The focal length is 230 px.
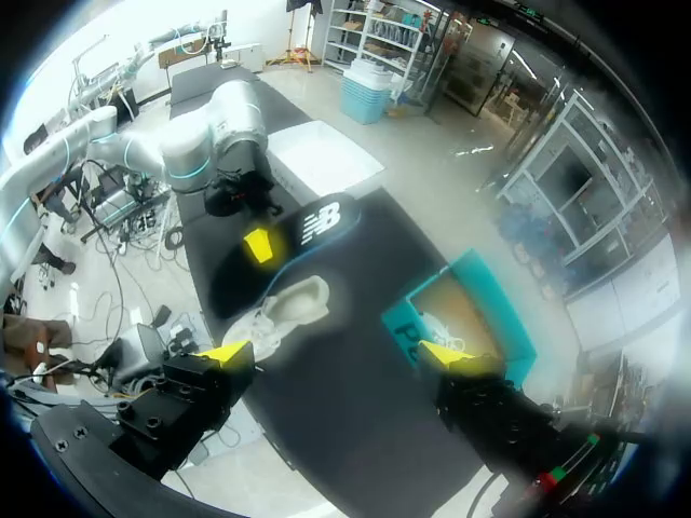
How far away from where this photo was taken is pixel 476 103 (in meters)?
3.510

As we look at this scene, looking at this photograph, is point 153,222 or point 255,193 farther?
point 153,222

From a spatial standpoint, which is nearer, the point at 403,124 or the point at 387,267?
the point at 387,267

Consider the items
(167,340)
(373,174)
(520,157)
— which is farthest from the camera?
(520,157)

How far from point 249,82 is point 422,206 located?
5.810 feet

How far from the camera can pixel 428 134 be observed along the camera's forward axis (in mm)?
2618

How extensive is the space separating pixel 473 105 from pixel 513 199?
3.374 metres

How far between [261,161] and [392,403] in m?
0.589

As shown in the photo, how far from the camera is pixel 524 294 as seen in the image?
5.541 ft

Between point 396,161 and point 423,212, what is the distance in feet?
2.242

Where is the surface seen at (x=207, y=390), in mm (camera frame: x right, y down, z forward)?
(-46, 46, 62)

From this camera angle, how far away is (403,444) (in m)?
0.429

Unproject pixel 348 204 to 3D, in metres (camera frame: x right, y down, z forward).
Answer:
(0.011, -0.066, 0.257)

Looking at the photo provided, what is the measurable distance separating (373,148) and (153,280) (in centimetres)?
235.1

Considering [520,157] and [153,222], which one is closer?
[153,222]

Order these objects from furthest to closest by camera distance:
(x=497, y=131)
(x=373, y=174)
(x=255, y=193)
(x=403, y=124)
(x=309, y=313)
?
(x=497, y=131) > (x=403, y=124) > (x=373, y=174) > (x=309, y=313) > (x=255, y=193)

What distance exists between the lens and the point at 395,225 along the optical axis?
0.727 metres

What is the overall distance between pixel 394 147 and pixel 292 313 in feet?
7.861

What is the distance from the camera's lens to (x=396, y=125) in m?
2.557

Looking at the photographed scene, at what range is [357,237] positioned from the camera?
680mm

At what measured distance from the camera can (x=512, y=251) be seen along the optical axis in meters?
1.884

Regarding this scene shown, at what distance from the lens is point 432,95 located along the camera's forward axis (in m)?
2.691

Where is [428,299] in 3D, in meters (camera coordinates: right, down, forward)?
(0.259, 0.109, 0.617)
